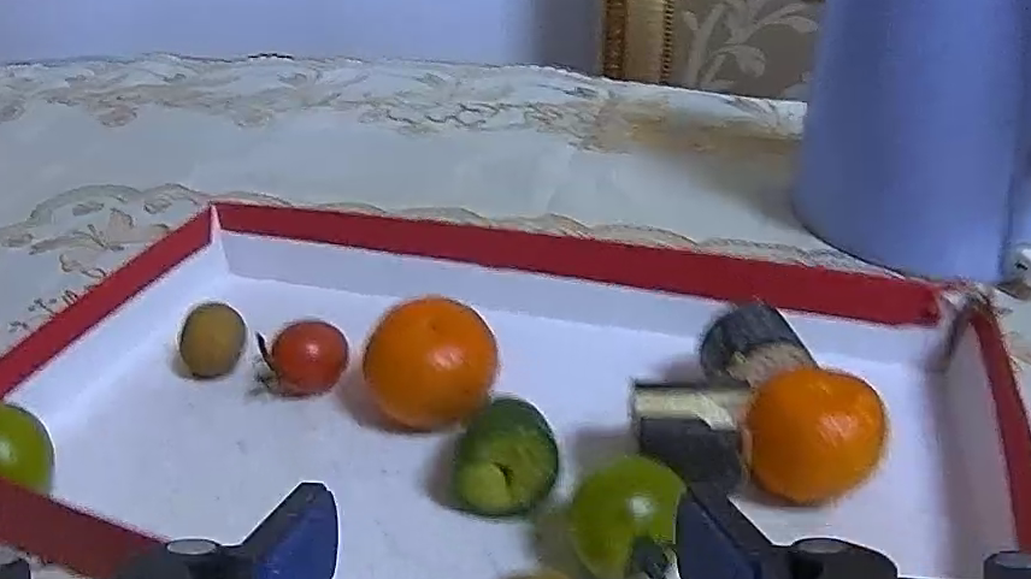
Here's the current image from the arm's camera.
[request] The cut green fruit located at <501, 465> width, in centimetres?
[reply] around 2.9 cm
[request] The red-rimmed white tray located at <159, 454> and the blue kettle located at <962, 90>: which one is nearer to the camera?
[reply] the red-rimmed white tray
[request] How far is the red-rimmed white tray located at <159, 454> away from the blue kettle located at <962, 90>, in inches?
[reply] around 14.0 in
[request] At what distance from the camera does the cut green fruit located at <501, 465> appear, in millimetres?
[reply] around 246 mm
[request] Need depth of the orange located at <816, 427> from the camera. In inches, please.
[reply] around 9.6 in
